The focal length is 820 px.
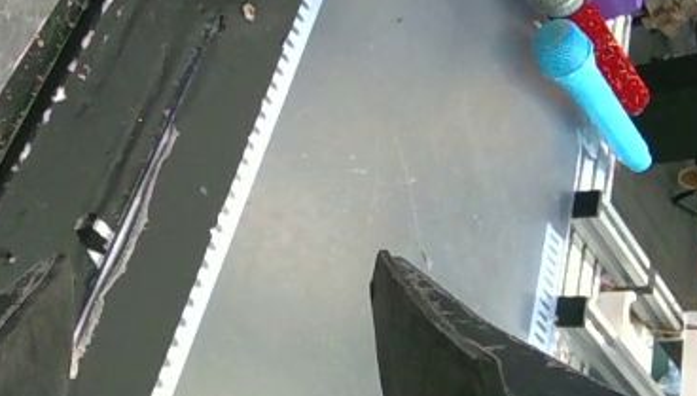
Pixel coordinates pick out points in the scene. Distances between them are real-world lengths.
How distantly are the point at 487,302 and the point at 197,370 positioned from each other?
12.25 inches

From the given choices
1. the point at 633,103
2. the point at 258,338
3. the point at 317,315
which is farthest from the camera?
the point at 633,103

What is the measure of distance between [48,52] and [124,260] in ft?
0.338

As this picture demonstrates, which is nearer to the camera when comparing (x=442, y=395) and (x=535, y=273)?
(x=442, y=395)

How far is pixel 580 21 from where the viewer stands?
0.792 m

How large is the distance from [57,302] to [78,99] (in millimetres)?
263

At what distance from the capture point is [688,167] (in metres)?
4.071

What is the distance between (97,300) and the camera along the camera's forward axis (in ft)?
1.188

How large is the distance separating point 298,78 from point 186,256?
146 millimetres

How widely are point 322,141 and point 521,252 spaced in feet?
0.889

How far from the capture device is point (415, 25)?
620 mm

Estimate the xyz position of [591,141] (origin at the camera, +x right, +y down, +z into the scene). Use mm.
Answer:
(240, -58, 862)

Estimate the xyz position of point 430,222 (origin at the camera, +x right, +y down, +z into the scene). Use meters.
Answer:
(0.056, 0.017, 0.605)

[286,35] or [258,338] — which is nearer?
[258,338]

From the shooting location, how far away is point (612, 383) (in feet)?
2.706

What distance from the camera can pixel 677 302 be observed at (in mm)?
980

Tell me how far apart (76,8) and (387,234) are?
0.861 ft

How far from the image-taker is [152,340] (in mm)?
386

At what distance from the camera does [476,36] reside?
27.43 inches

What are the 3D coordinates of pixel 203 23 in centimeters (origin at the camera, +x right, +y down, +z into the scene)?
(-8.0, -9.5, 43.8)

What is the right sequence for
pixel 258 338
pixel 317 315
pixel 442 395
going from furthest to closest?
pixel 317 315 > pixel 258 338 > pixel 442 395

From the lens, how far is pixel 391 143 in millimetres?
573
